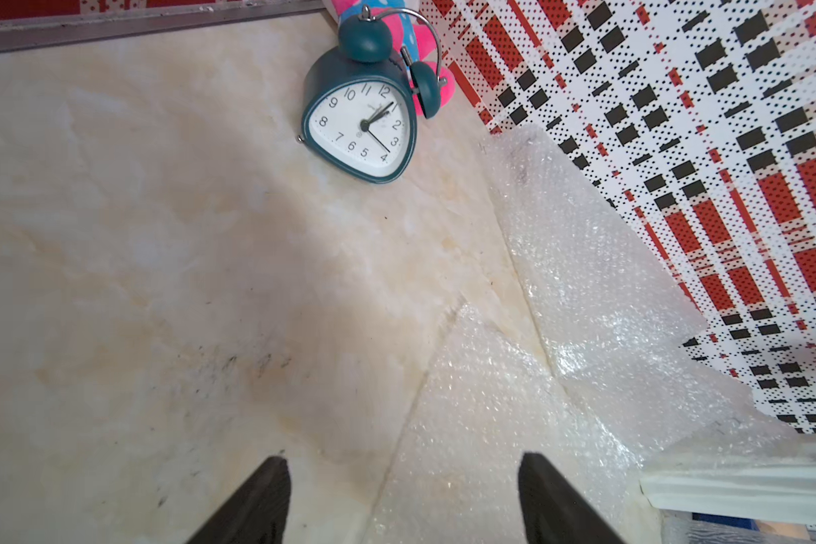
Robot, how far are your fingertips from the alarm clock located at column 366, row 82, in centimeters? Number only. 21.4
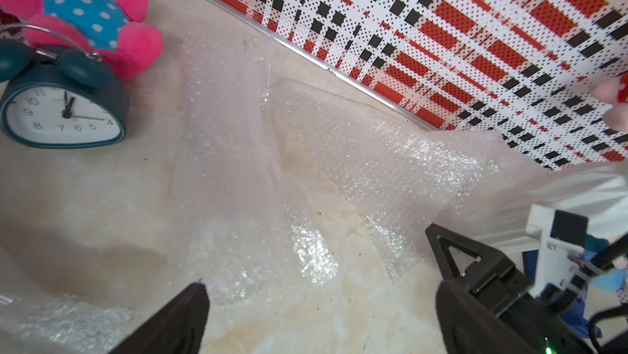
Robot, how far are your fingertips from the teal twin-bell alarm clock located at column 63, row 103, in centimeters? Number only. 28.1
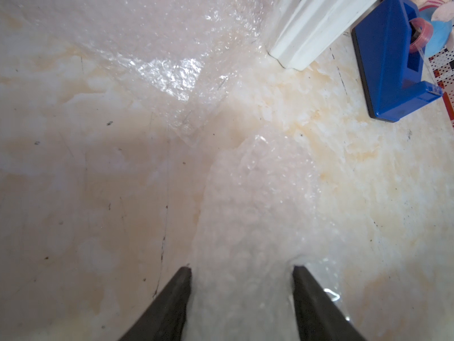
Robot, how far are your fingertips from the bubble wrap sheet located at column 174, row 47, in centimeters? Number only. 17.1
